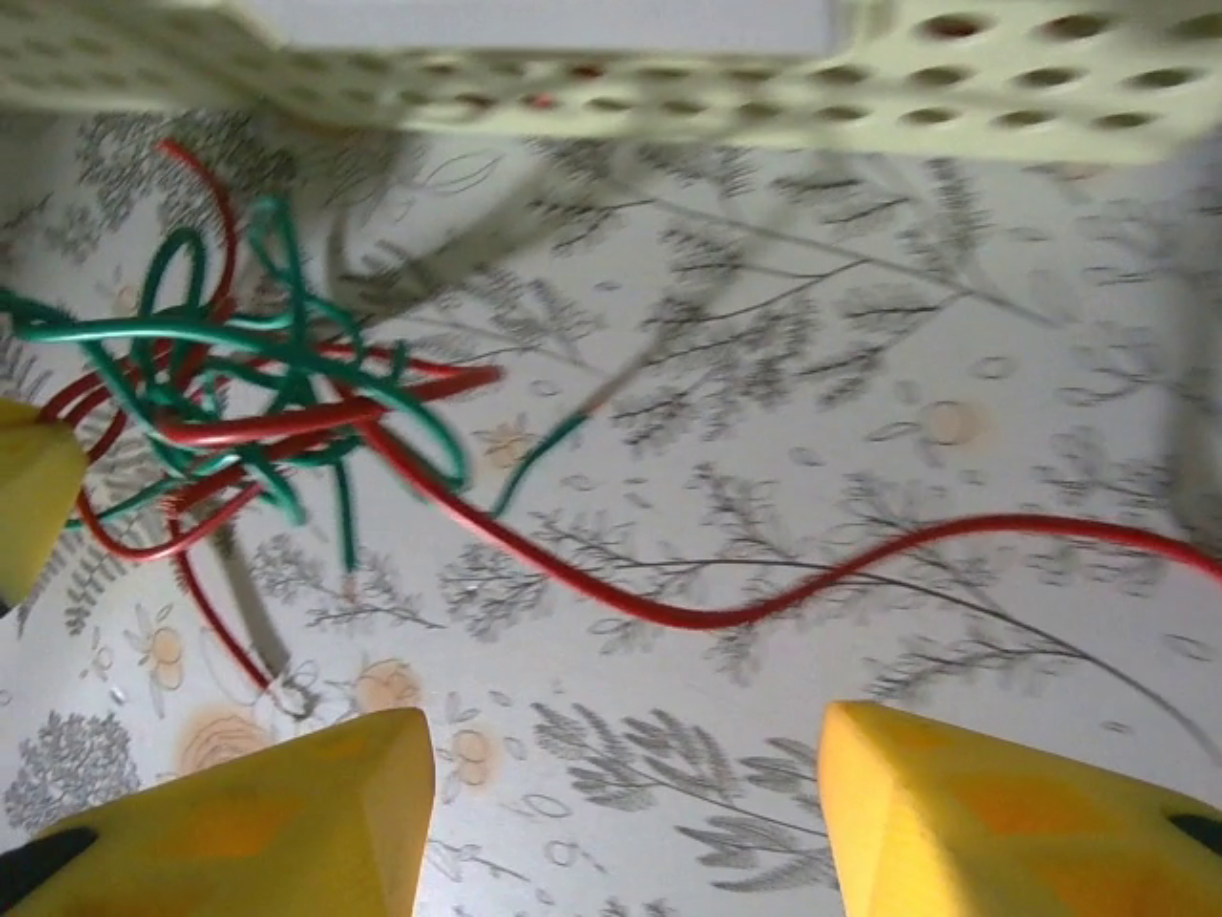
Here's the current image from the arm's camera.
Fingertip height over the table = 0.07 m
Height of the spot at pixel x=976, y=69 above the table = 0.04 m
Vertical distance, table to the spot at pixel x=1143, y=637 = 0.00 m
